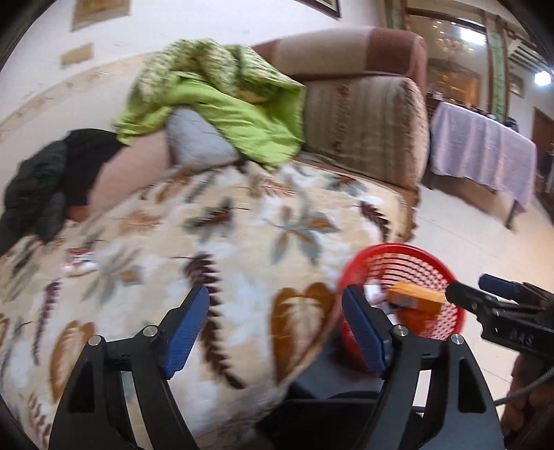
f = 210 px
**Question:** Quick one: pixel (105, 234) or pixel (276, 399), which is farther out from the camera?
a) pixel (276, 399) b) pixel (105, 234)
**Answer:** b

**Question:** Find the depth of the leaf-patterned blanket seen at (224, 242).
a) 74cm b) 37cm
**Answer:** b

**Question:** Is it more than 100cm from the camera to pixel (424, 175)?
a) No b) Yes
**Answer:** b

